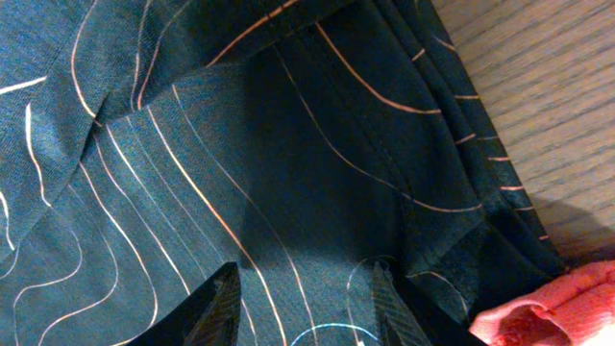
[INFO] gripper translation to the cloth @ (259,134): left 1.3 cm / up 4.3 cm / forward 1.5 cm
